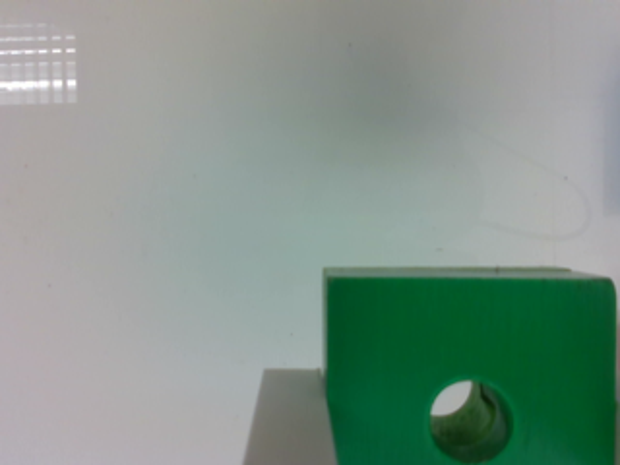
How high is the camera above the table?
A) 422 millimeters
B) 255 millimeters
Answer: B) 255 millimeters
